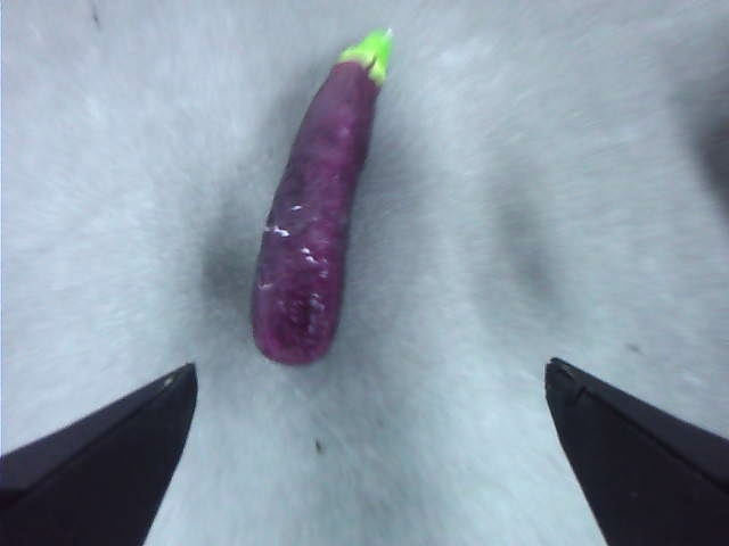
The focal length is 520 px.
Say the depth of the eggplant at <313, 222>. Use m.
0.220 meters

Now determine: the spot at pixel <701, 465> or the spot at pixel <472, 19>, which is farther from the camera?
the spot at pixel <472, 19>

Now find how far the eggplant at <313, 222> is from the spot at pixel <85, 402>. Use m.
0.135 meters

